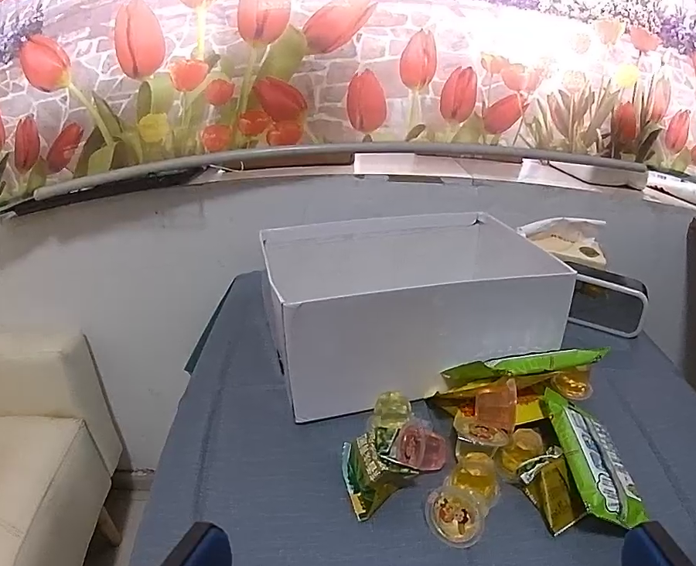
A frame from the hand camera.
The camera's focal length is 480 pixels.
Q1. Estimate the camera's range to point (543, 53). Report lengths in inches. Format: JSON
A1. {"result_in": 26.5}

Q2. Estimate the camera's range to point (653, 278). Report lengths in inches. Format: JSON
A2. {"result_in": 32.4}

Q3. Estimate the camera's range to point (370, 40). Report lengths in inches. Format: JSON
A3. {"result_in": 25.9}

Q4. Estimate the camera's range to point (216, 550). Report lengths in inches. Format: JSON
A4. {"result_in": 3.7}

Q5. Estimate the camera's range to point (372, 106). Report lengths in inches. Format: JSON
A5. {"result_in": 27.8}

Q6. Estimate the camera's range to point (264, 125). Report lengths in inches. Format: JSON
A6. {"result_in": 27.7}

